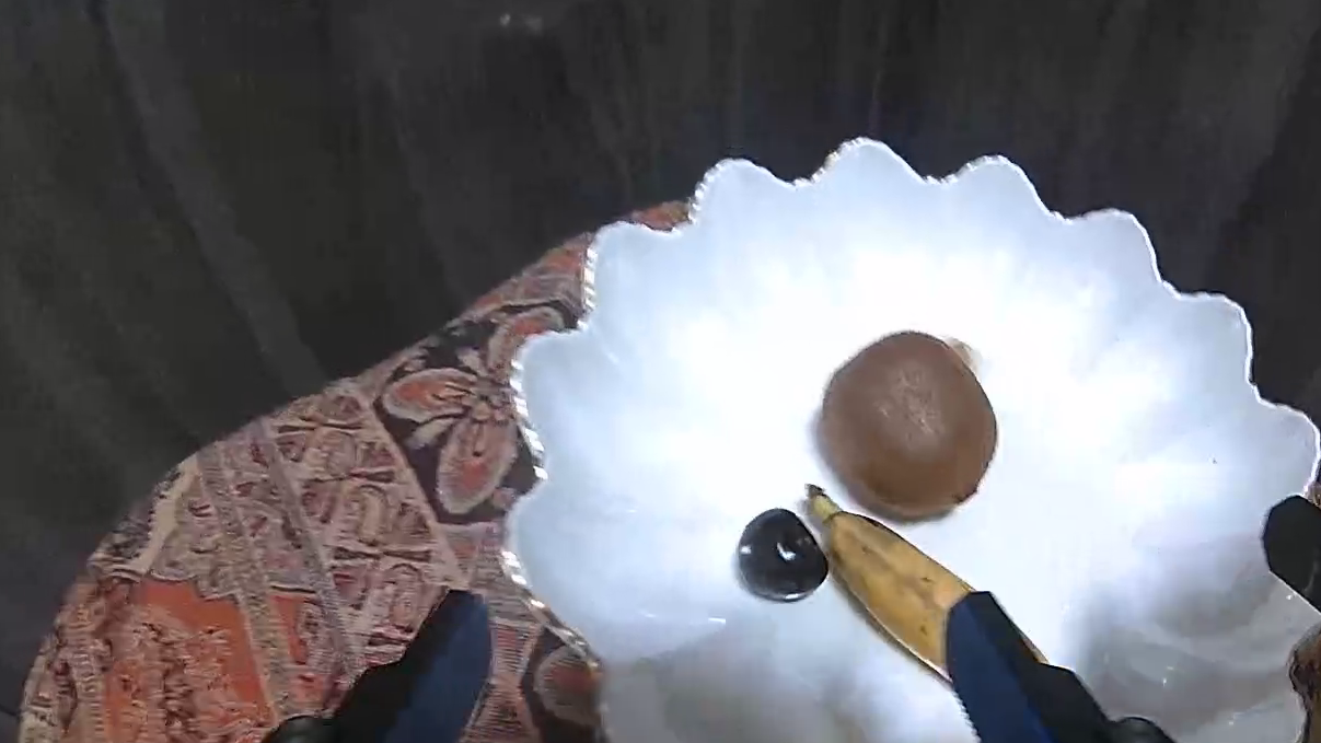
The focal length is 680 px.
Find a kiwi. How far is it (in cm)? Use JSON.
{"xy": [904, 424], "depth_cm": 20.8}
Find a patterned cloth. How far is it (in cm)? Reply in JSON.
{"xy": [285, 562], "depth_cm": 22.3}
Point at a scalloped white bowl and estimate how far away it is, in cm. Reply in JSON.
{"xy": [1111, 527], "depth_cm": 22.8}
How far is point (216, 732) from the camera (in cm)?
17.7
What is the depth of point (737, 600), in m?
0.214
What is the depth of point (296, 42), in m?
0.210
